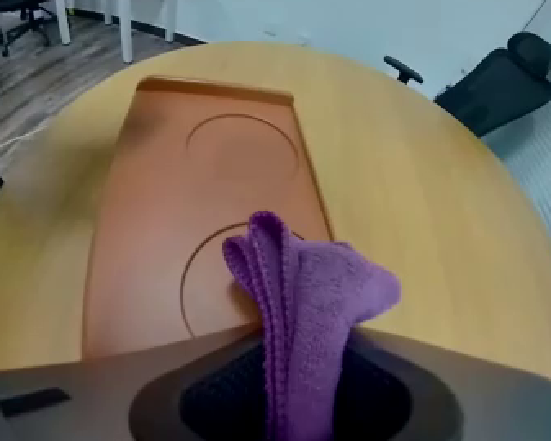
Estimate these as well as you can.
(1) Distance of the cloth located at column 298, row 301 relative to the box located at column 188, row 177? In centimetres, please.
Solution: About 11.4 cm.
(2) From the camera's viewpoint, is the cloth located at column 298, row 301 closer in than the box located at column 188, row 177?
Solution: Yes.
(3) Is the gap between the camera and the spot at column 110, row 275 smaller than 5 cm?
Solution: No.
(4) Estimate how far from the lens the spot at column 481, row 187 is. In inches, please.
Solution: About 16.0 in.
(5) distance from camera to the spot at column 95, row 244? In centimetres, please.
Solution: About 12.0 cm.
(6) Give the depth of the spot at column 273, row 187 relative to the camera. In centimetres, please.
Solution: About 17.1 cm.
